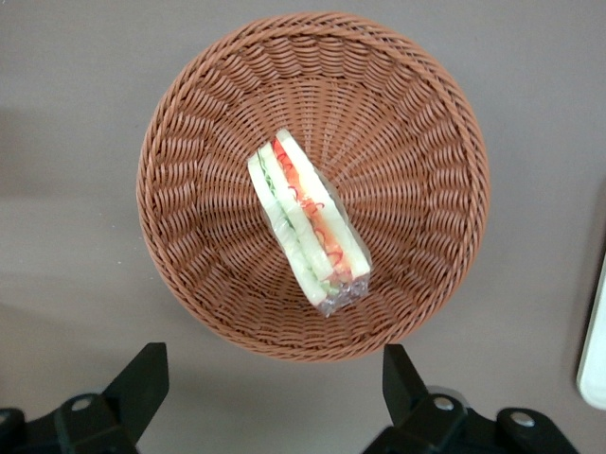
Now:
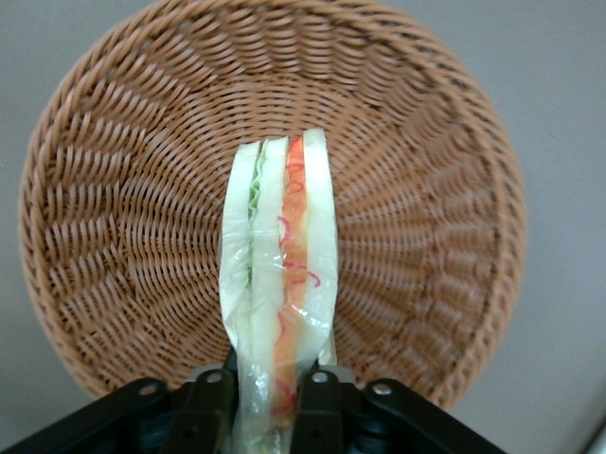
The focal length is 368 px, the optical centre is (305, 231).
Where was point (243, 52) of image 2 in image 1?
[240, 81]
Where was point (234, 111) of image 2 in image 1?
[248, 122]
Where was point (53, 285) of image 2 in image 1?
[185, 282]
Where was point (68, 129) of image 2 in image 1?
[155, 179]
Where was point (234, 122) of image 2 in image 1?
[252, 129]
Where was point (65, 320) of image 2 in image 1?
[201, 302]
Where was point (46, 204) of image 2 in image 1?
[161, 232]
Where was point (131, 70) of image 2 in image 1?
[177, 125]
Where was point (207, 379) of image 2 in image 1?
on the gripper
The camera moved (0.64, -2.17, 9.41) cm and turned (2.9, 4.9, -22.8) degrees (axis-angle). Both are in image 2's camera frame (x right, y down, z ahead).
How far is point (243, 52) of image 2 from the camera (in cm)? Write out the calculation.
Same point in image 1: (240, 81)
Lens distortion: small
With the camera's turn undone = (240, 81) rotated by (-2.9, -4.9, 22.8) degrees = (269, 81)
Parallax in y = 81 - 52 = 29 px
Pixels from centre = 81 - 231 = -150 px
Depth = (focal length · move down - pixels from centre · move ahead) / parallax = (368 · (-2.17) - (-150) · 9.41) / 29 = (-798.56 - (-1411.5)) / 29 = 612.94 / 29 = 21.1 cm
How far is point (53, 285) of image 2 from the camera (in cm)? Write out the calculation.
Same point in image 1: (185, 282)
Lens distortion: small
With the camera's turn undone = (185, 282) rotated by (-2.9, -4.9, 22.8) degrees = (134, 244)
Parallax in x = 134 - 53 = 81 px
Pixels from centre = 134 - 305 = -171 px
Depth = (focal length · move right - pixels from centre · move ahead) / parallax = (368 · 0.64 - (-171) · 9.41) / 81 = (235.52 - (-1609.11)) / 81 = 1844.63 / 81 = 22.8 cm
